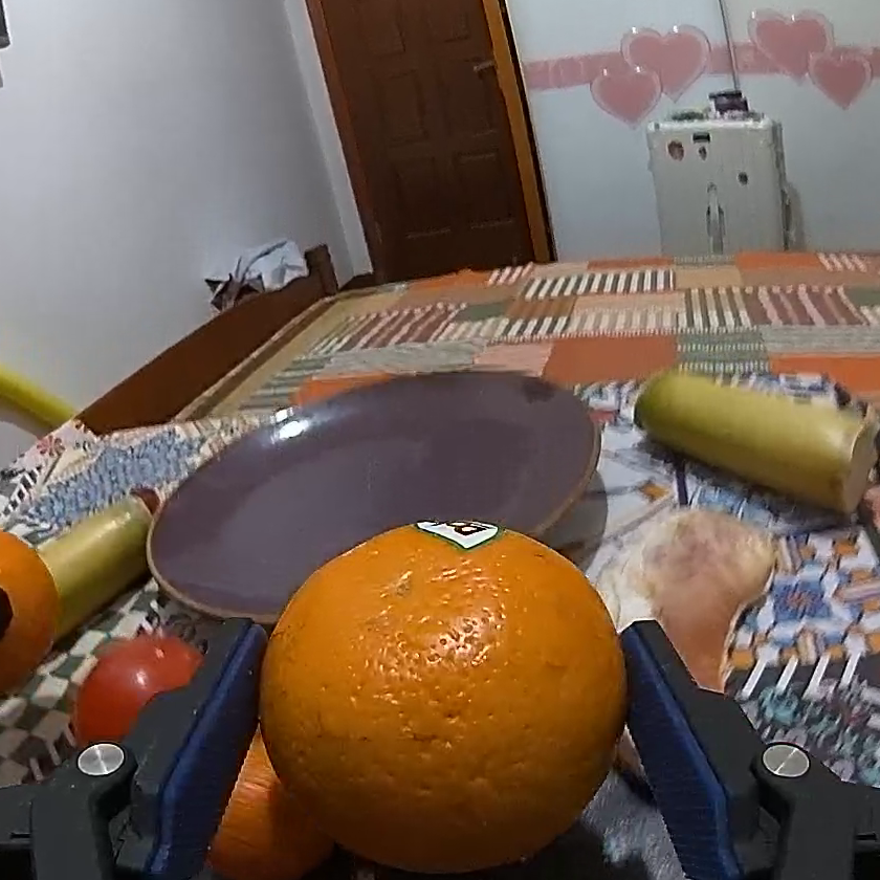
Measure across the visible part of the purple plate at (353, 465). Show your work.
True size ~ 19.1 cm
Edge pixels: (149, 558), (589, 413)
Apparent size = sqrt((589 - 149)**2 + (558 - 413)**2) = 463 px
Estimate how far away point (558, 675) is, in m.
0.092
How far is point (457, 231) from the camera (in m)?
2.767
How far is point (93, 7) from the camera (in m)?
1.365
